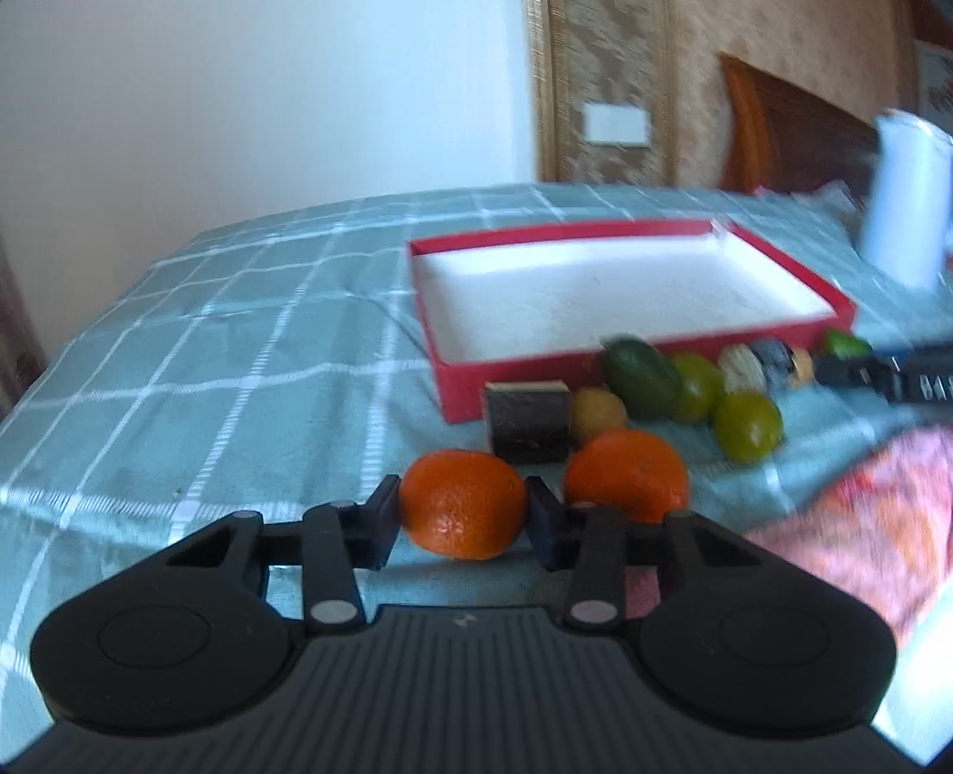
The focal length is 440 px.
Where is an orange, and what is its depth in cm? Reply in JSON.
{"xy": [461, 501], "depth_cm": 12.2}
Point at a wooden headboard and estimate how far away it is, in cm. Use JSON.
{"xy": [792, 140], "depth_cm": 94.4}
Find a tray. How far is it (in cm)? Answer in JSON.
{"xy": [514, 305], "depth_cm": 30.6}
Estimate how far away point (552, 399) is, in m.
0.174
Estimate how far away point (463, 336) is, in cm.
27.5
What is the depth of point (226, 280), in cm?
41.0
